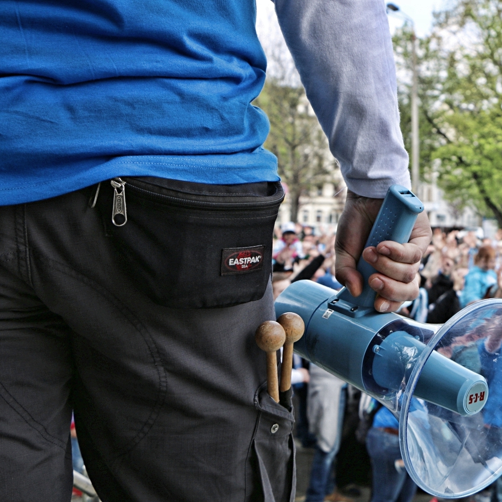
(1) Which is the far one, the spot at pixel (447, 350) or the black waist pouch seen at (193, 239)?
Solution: the spot at pixel (447, 350)
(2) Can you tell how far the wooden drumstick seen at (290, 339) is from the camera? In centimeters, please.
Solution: 125.6 centimeters
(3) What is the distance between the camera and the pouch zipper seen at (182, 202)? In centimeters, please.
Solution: 111.4 centimeters
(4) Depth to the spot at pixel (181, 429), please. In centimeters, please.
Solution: 117.1 centimeters
